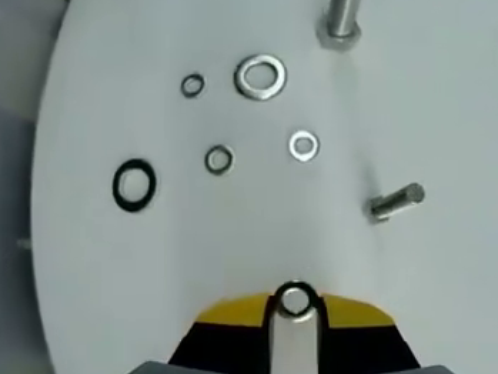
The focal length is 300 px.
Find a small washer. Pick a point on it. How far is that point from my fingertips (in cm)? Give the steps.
Where the fingertips would meet: pixel (292, 302), depth ≈ 12.5 cm
Small washer: pixel (261, 94), depth ≈ 19.7 cm
Forward = object depth - fingertip depth = 19.7 - 12.5 = 7.2 cm
Right of the fingertips ≈ -1.8 cm
Down from the fingertips ≈ -10.8 cm
Total distance = √(forward² + right² + down²) = √(7.2² + (-1.8)² + (-10.8)²) = 13.1 cm
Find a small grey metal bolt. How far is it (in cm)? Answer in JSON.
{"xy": [381, 207], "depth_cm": 16.0}
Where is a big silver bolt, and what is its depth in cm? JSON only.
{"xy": [337, 29], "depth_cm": 19.4}
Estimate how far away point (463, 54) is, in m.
0.21
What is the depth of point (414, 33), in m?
0.22
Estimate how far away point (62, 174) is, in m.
0.18
